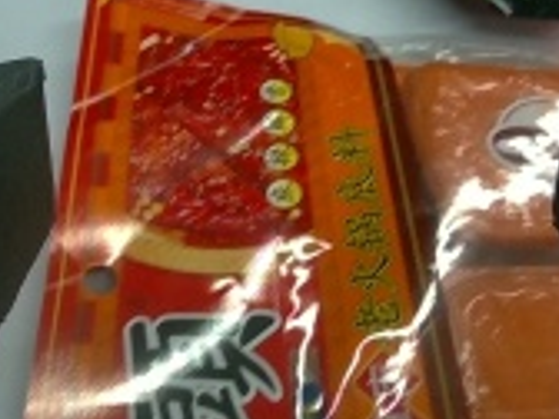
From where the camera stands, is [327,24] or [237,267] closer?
[237,267]

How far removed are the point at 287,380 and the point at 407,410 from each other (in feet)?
0.082

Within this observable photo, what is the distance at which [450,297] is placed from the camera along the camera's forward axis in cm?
16.6

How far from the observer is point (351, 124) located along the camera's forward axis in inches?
7.60

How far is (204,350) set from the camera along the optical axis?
0.157 meters

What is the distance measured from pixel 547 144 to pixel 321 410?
9.4cm

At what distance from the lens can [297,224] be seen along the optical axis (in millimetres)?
177

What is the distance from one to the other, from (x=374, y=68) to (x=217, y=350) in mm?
93

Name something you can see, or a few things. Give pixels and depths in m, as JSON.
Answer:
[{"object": "narrow red sauce packet", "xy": [224, 294], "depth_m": 0.165}, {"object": "orange packet", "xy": [504, 394], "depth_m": 0.153}]

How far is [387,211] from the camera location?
0.585 feet

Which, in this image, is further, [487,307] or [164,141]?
[164,141]

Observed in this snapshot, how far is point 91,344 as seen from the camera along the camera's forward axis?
15.6cm

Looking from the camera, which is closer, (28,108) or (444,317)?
(28,108)

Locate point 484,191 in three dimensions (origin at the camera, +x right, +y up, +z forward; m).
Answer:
(0.051, 0.005, 0.182)

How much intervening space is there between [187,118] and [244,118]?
1.5 cm

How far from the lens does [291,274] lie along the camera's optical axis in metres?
0.169

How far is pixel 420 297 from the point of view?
166 millimetres

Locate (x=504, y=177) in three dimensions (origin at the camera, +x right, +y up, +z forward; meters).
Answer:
(0.057, 0.008, 0.184)
